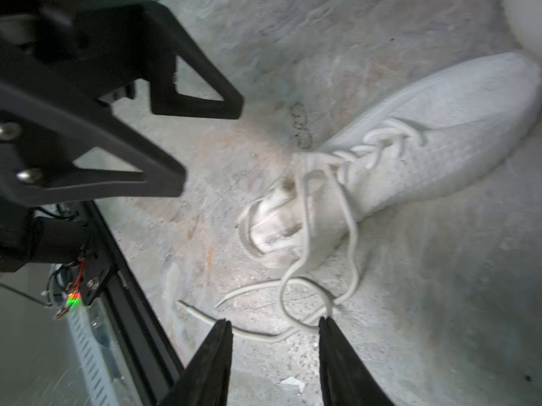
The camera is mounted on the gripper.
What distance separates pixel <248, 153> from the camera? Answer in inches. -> The camera sees pixel <248, 153> at a depth of 10.9 inches.
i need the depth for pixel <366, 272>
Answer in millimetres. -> In this image, the depth of pixel <366, 272> is roughly 190 millimetres.
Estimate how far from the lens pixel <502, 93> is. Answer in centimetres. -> Pixel <502, 93> lies at roughly 15.4 centimetres from the camera.
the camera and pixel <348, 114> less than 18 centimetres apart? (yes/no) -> No
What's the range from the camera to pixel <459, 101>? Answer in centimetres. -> The depth of pixel <459, 101> is 16.2 centimetres.
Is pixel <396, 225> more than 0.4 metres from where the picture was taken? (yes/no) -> No
